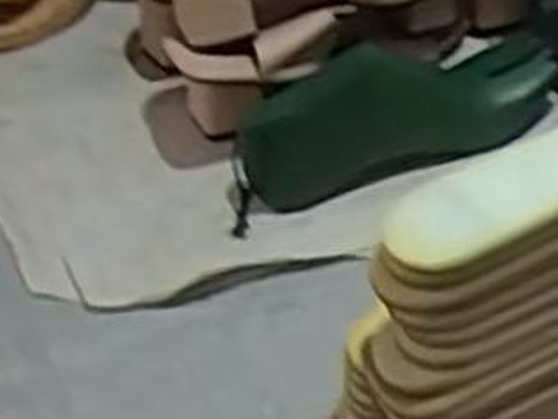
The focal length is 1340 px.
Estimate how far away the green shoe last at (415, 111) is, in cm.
93.7
